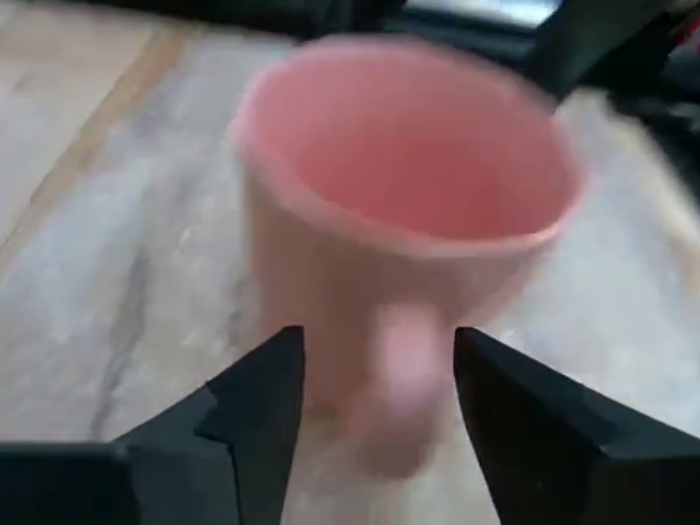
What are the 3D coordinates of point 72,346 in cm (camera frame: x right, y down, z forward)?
(-10.0, 3.0, 16.6)

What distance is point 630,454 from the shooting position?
0.181 feet

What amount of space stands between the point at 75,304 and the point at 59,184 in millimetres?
71

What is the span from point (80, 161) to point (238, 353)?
5.23 inches

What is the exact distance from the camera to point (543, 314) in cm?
21.0

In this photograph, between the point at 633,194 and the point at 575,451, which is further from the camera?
the point at 633,194

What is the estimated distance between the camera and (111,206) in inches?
8.31

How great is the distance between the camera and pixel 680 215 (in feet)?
0.898

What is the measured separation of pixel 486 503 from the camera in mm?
155

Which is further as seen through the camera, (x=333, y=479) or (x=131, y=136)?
(x=131, y=136)

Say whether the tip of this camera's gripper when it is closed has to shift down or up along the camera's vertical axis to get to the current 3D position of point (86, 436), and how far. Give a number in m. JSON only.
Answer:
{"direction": "down", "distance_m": 0.036}

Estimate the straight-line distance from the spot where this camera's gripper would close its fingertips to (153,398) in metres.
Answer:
0.094

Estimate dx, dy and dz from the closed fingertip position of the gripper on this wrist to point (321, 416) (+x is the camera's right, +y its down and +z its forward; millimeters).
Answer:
(-18, 34, 55)

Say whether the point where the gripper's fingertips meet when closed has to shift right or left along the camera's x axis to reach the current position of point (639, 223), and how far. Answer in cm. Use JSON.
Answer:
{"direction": "right", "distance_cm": 15.2}

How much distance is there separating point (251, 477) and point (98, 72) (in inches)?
11.36

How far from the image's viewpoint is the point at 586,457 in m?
0.060

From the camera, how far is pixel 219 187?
229mm

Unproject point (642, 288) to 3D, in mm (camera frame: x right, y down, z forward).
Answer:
(142, 12, 230)

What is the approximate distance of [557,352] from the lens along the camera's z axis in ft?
0.650

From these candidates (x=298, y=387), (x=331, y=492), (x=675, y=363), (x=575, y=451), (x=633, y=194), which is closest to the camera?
(x=575, y=451)

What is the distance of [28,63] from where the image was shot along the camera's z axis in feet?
0.890

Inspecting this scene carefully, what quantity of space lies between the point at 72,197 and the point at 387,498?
18.4cm

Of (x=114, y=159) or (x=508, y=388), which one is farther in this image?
(x=114, y=159)

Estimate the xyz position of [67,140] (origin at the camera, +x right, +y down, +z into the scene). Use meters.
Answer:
(-0.143, -0.062, 0.235)

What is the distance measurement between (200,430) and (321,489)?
104mm

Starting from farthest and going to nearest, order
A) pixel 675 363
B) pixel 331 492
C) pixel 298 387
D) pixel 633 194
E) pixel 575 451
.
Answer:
1. pixel 633 194
2. pixel 675 363
3. pixel 331 492
4. pixel 298 387
5. pixel 575 451
